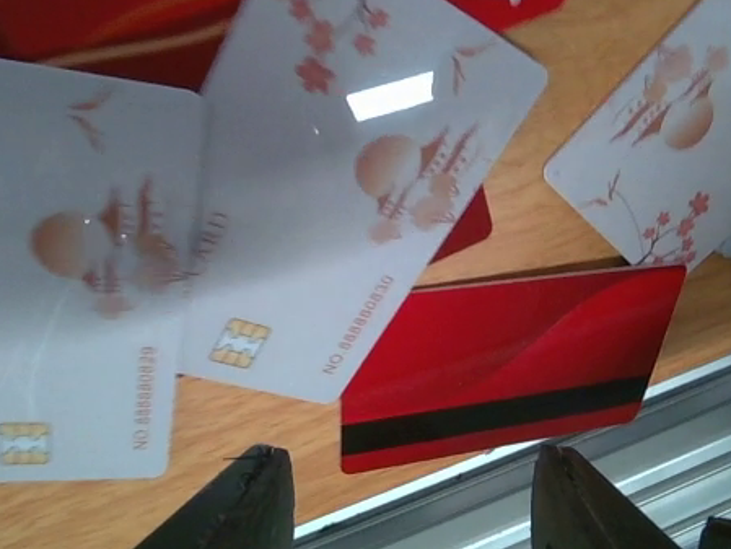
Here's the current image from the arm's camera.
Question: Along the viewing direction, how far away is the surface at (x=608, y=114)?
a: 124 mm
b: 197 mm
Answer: a

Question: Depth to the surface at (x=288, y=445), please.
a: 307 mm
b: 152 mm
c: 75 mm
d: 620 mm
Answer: b

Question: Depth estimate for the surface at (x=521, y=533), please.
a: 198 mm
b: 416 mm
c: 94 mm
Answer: a

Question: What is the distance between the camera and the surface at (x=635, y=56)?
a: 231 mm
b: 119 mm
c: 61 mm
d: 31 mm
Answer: b

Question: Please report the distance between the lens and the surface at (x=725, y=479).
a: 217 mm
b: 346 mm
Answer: a

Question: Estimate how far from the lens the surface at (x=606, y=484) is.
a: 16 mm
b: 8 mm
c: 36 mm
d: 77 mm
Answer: d

